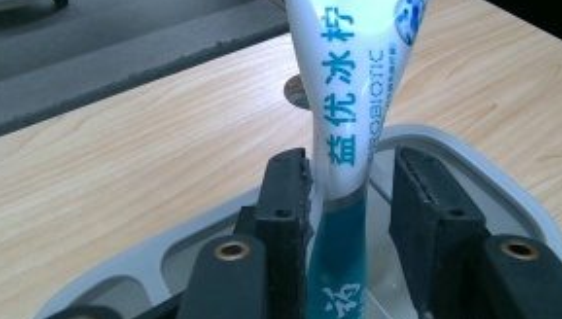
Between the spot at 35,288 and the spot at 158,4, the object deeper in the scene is the spot at 158,4.
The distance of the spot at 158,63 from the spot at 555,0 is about 1192 millimetres.
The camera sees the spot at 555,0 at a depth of 1111 millimetres.
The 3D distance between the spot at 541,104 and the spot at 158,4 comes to 1579 millimetres.
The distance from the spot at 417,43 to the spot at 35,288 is 353 millimetres.
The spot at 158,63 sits 1394 millimetres from the camera.
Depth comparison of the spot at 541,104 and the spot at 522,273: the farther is the spot at 541,104.
